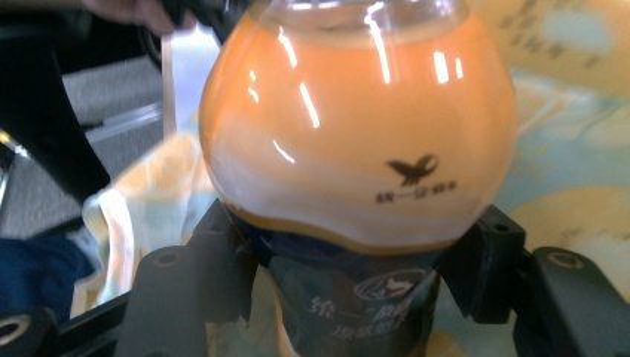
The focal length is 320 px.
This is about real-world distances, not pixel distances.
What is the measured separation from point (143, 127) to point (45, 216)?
17.71 inches

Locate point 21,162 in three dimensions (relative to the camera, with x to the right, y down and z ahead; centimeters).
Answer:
(-114.9, -5.9, 125.8)

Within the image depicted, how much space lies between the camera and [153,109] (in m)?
1.321

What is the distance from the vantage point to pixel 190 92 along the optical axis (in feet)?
0.965

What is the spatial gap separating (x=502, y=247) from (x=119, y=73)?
1.785m

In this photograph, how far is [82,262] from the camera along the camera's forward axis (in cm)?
29.3

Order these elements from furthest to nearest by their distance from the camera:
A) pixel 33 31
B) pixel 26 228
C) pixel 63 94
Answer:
pixel 26 228 → pixel 63 94 → pixel 33 31

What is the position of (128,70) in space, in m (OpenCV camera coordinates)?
(-0.870, -0.502, 1.502)

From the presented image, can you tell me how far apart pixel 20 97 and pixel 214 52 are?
0.215 m

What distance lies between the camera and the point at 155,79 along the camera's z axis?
1.440 meters

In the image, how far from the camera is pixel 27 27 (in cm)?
28.7

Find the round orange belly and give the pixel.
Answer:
(357,149)

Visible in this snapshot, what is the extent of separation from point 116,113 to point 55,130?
3.644 feet

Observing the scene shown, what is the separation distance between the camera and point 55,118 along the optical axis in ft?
1.237

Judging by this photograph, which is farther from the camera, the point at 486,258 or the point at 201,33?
the point at 201,33

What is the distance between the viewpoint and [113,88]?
1.442 m

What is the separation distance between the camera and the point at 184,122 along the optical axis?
0.272 metres

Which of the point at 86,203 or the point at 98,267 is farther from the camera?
the point at 86,203
